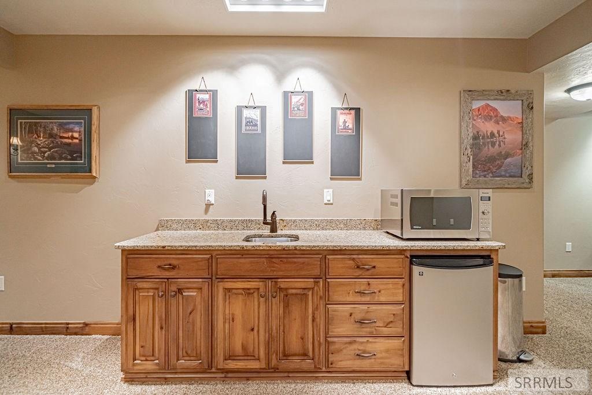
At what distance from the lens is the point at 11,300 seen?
267cm

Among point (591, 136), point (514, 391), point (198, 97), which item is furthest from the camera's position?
point (591, 136)

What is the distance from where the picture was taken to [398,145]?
2.73 metres

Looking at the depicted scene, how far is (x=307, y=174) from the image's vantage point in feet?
8.94

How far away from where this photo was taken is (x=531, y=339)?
265cm

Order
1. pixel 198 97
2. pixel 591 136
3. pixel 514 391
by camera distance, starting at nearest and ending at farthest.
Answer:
1. pixel 514 391
2. pixel 198 97
3. pixel 591 136

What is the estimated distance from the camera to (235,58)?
8.84 feet

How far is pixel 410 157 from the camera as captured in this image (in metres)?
2.74

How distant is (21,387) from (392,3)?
11.5 feet

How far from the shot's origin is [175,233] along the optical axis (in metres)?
2.56

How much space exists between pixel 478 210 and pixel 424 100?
1.09 m

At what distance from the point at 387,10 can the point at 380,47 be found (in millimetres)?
400

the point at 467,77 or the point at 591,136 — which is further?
the point at 591,136

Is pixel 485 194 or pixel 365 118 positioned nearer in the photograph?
pixel 485 194

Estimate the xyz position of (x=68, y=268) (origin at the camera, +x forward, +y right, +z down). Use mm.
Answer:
(2689, -1907, 596)

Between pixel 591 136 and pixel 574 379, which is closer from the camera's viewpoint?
pixel 574 379

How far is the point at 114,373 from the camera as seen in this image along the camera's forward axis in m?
2.15

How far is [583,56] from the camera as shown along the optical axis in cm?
243

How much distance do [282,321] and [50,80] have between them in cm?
272

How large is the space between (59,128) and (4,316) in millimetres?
1627

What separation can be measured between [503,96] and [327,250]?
81.5 inches

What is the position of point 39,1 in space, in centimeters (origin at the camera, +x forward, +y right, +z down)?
(224, -179, -137)

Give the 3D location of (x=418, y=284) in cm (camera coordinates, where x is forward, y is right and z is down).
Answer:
(200, 76, 54)
